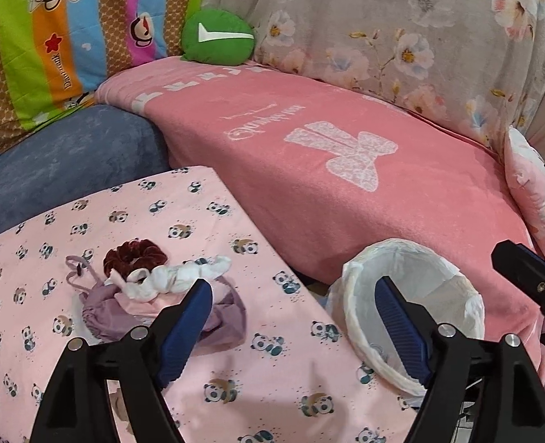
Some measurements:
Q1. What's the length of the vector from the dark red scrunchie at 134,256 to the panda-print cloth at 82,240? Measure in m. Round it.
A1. 0.11m.

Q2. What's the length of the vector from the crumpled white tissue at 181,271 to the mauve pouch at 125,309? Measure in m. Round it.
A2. 0.07m.

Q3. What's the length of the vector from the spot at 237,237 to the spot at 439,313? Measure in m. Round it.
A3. 0.37m.

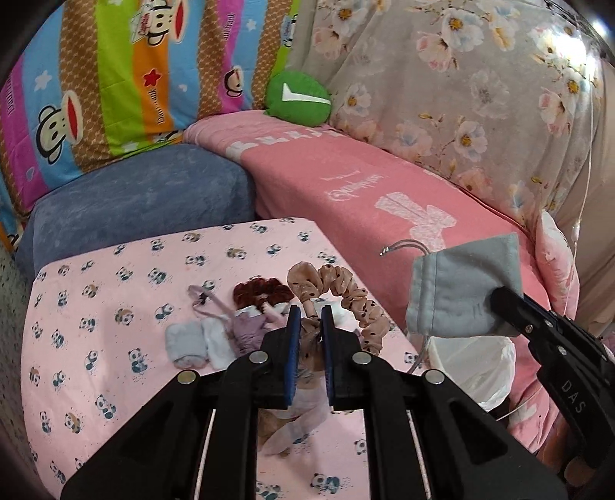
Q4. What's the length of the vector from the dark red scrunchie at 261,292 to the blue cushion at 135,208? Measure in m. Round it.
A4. 0.40m.

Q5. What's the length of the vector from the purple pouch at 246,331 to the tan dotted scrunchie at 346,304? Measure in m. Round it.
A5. 0.14m.

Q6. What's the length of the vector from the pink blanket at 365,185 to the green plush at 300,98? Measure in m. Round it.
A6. 0.69m.

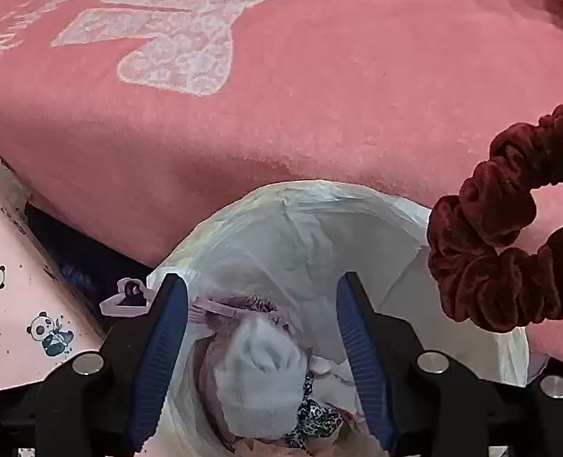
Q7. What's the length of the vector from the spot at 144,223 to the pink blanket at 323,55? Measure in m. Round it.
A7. 0.24m.

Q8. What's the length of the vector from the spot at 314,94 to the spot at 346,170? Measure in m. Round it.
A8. 0.08m.

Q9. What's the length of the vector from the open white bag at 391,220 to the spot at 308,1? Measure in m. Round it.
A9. 0.27m.

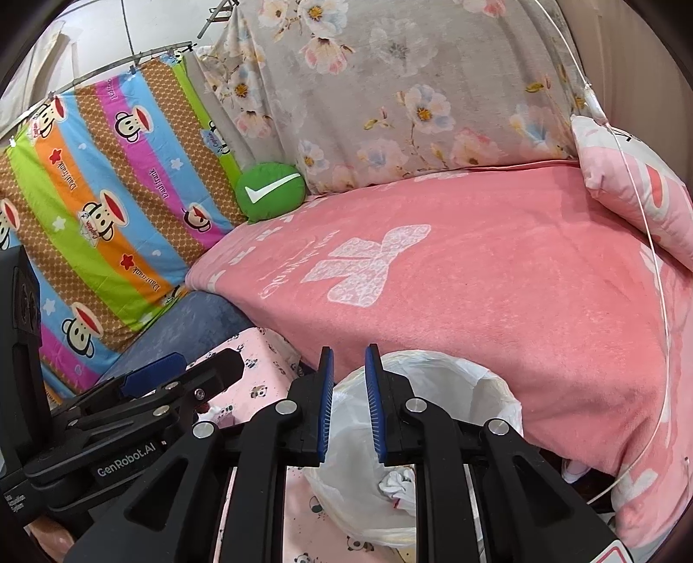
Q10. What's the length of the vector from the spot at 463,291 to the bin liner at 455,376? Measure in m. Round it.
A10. 0.13m.

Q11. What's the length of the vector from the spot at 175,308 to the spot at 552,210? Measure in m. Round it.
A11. 1.29m.

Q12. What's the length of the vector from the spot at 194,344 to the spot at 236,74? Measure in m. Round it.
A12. 1.12m.

